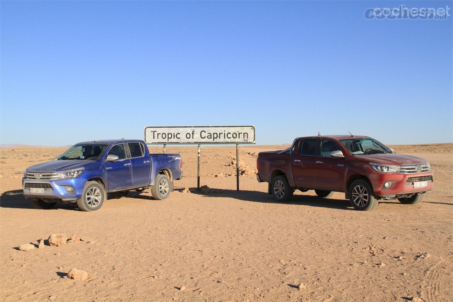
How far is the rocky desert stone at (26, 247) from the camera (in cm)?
767.2
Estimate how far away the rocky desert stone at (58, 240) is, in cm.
798.8
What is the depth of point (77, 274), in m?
6.016
